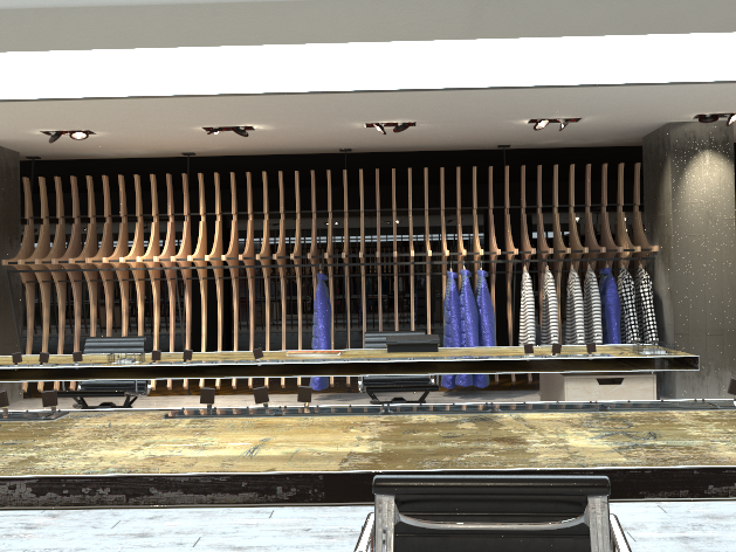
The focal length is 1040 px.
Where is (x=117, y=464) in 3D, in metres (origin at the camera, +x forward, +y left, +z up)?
(2.97, 0.72, -0.54)

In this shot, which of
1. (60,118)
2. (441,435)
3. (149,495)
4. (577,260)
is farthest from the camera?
(577,260)

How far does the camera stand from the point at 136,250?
1165cm

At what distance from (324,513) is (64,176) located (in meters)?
11.1

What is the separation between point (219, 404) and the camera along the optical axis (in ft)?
35.3

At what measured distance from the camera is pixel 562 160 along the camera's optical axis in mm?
14809

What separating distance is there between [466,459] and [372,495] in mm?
344

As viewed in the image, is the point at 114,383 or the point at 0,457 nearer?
the point at 0,457

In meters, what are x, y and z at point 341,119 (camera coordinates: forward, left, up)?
(9.79, 0.25, 1.48)

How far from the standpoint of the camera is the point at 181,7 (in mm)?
5576

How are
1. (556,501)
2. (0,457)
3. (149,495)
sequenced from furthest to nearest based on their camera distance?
(0,457) → (149,495) → (556,501)

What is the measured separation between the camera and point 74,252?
1176 cm

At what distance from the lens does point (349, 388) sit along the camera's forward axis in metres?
11.7

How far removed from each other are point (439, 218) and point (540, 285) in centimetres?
692

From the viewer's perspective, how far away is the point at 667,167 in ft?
34.4

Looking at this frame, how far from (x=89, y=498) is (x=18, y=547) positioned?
8.29 ft

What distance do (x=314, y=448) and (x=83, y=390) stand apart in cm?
518

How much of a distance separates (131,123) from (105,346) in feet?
8.64

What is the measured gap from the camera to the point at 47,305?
11907 millimetres

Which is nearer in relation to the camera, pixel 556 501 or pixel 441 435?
pixel 556 501

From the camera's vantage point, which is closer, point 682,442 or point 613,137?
point 682,442

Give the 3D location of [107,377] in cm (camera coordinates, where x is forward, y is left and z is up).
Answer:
(667, 168, -65)

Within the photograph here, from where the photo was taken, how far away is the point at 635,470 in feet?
8.97
